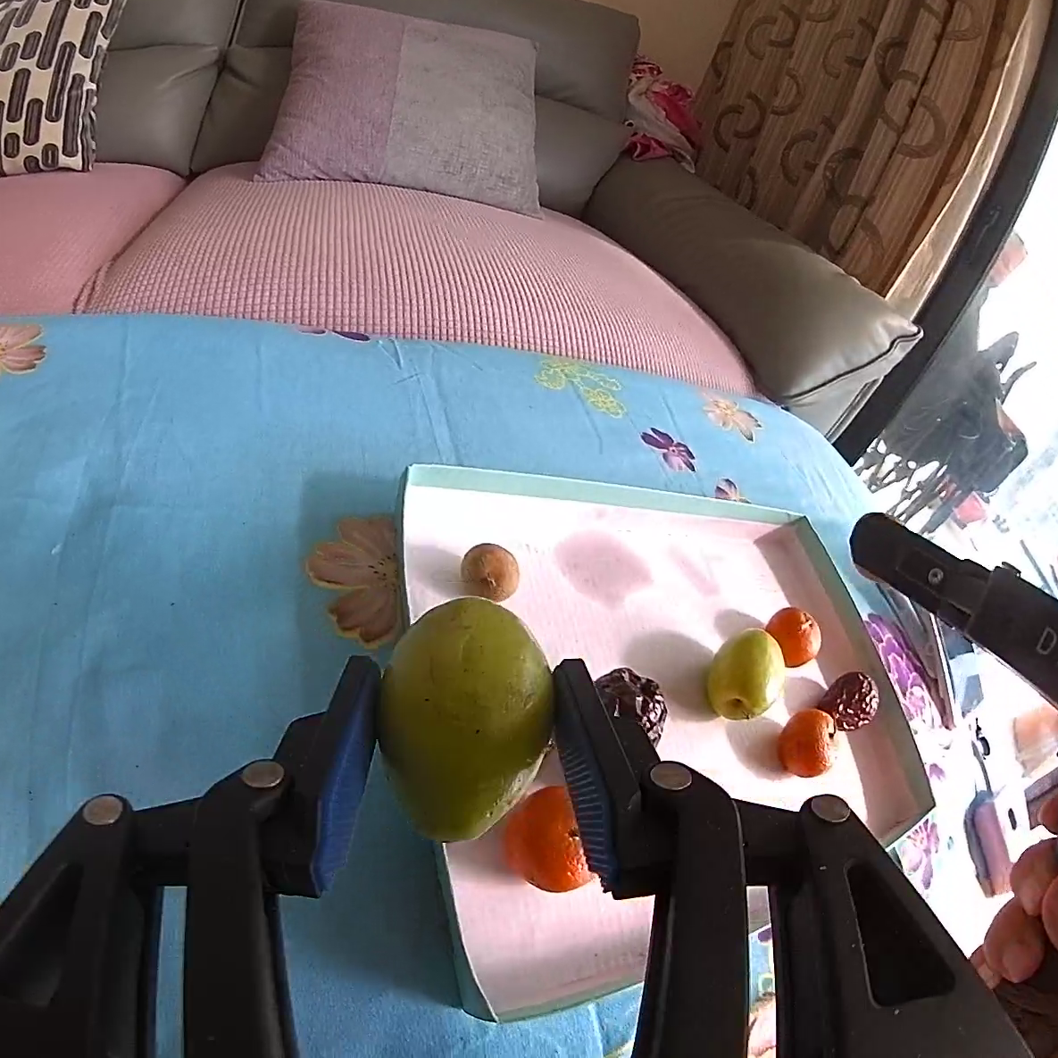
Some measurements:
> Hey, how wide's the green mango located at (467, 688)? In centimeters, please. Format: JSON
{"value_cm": 3.4}
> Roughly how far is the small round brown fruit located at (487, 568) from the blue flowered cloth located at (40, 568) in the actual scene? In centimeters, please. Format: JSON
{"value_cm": 19.7}
